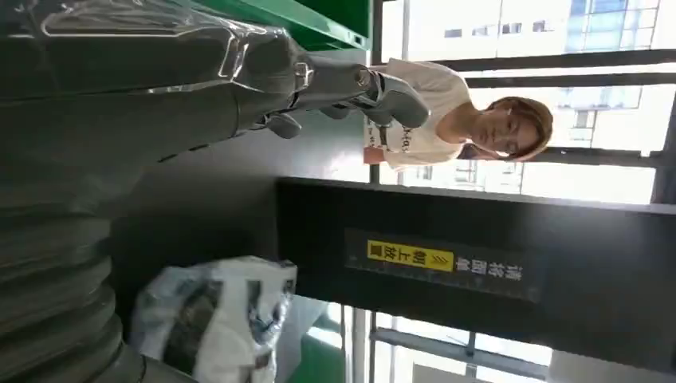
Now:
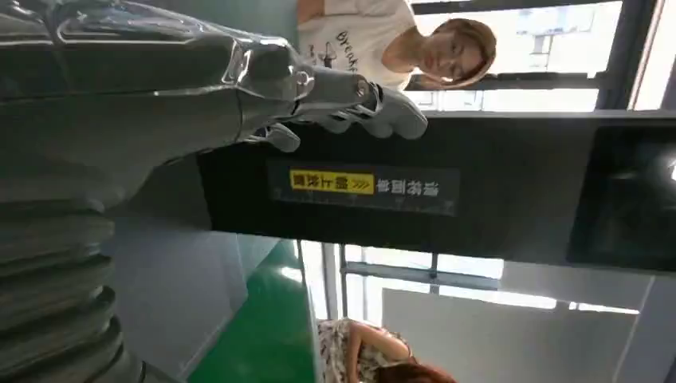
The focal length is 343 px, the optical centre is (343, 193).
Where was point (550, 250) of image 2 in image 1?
[650, 352]
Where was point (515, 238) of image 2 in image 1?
[607, 333]
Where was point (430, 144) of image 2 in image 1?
[516, 228]
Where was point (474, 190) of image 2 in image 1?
[561, 278]
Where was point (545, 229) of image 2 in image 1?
[643, 328]
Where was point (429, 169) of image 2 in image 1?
[513, 252]
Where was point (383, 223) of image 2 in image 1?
[460, 302]
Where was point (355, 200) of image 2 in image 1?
[432, 276]
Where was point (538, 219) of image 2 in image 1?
[634, 317]
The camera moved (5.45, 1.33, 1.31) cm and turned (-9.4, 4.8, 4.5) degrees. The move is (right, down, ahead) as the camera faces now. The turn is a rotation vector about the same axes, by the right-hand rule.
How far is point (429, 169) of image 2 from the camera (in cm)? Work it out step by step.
Same point in image 1: (513, 252)
Lens distortion: small
With the camera's turn undone = (513, 252) rotated by (9.4, -4.8, -4.5) degrees = (479, 182)
Shift in x = 479 - 429 = 50 px
Pixels from centre = 479 - 343 = 136 px
Depth = (focal length * move right - pixels from centre * move ahead) / shift = (343 * 5.45 - 136 * 1.31) / 50 = (1869.35 - 178.16) / 50 = 1691.19 / 50 = 33.8 cm
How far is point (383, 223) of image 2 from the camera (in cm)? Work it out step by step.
Same point in image 1: (460, 302)
Lens distortion: small
With the camera's turn undone = (460, 302) rotated by (9.4, -4.8, -4.5) degrees = (431, 233)
Shift in x = 431 - 383 = 48 px
Pixels from centre = 431 - 343 = 88 px
Depth = (focal length * move right - pixels from centre * move ahead) / shift = (343 * 5.45 - 88 * 1.31) / 48 = (1869.35 - 115.28) / 48 = 1754.07 / 48 = 36.5 cm
